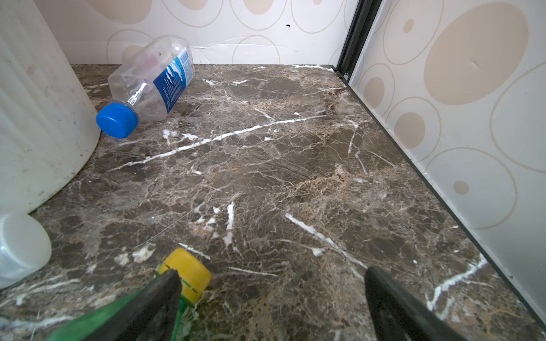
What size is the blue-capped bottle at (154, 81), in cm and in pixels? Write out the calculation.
True size ≈ 15.1 cm
Edge pixels: (99, 127), (191, 52)
Size in pixels = √((191 - 99)² + (127 - 52)²) = 119 px
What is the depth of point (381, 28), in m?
0.36
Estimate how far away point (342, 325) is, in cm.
13.8
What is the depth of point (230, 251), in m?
0.16
